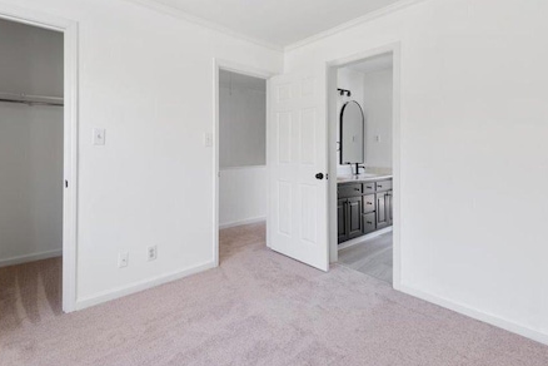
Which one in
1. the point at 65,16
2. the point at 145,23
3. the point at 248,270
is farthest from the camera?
the point at 248,270

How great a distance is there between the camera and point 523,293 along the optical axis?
7.05ft

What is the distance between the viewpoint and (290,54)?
3448 mm

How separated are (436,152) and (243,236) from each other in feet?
8.45

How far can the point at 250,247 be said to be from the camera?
3699mm

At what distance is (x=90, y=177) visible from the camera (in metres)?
2.14

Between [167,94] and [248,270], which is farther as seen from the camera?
[248,270]

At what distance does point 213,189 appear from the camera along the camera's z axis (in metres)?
2.94

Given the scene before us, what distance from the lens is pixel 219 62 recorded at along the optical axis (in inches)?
113

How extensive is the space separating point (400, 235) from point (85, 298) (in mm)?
2443

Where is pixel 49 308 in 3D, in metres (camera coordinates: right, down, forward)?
(-1.60, 0.89, 2.16)

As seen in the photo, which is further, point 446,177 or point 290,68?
point 290,68

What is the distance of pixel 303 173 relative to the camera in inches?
125

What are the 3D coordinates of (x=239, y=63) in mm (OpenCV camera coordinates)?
(-362, -1224, 3046)

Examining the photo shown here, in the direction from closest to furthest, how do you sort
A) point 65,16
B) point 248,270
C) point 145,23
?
1. point 65,16
2. point 145,23
3. point 248,270

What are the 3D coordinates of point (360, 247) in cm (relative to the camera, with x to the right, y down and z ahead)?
(97, 72, 378)

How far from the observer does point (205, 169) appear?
113 inches

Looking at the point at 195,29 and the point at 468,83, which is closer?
the point at 468,83

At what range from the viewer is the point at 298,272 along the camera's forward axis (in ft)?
9.86

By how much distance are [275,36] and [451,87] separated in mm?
1711

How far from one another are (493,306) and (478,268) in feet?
0.78

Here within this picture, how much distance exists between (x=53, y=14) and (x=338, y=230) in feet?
10.9

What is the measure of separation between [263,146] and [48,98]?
317 centimetres
